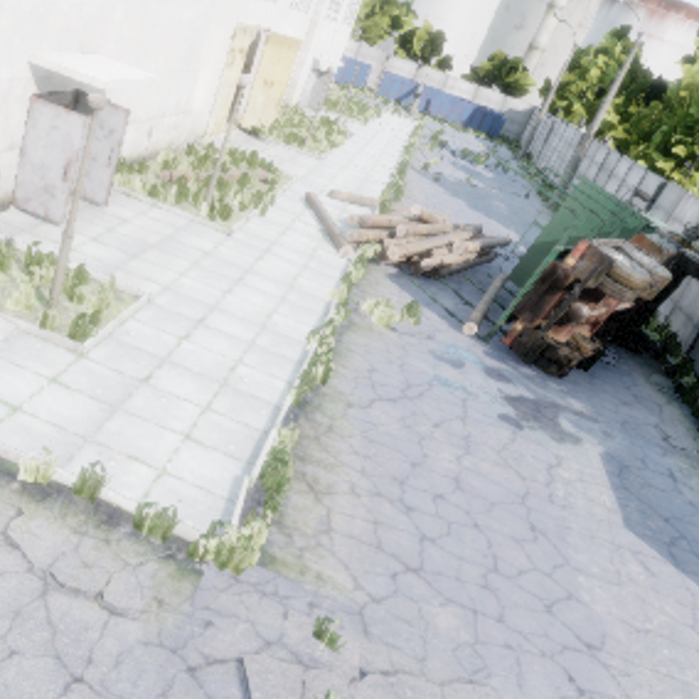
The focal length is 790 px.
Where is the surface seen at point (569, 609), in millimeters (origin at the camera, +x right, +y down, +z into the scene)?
(2671, 3291, 10253)

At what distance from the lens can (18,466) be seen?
27.1 ft

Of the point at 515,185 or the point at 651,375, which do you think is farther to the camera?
the point at 515,185

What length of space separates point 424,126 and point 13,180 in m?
55.6

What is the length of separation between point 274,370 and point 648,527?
6.47 m

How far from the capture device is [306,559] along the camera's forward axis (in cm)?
891

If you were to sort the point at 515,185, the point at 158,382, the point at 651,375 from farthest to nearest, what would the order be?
the point at 515,185 → the point at 651,375 → the point at 158,382

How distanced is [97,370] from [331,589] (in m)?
4.79

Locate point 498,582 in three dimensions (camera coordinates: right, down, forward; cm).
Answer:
(180, 295, 1015)

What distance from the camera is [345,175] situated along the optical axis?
3349cm

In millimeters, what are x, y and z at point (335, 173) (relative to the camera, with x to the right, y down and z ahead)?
(-830, -6969, 33216)

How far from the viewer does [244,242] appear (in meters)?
19.6

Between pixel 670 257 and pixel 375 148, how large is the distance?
25.8m

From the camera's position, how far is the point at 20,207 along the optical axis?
1556 centimetres

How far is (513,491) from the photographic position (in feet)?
41.7

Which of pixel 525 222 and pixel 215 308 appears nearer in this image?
pixel 215 308

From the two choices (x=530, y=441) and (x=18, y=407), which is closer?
(x=18, y=407)

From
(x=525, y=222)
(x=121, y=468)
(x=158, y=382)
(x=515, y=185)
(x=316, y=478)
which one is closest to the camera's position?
(x=121, y=468)

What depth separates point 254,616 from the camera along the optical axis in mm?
7691

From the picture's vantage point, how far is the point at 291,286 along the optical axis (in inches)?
702

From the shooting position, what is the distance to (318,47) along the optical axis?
157 feet

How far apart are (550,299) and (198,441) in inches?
410

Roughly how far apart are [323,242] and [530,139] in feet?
166
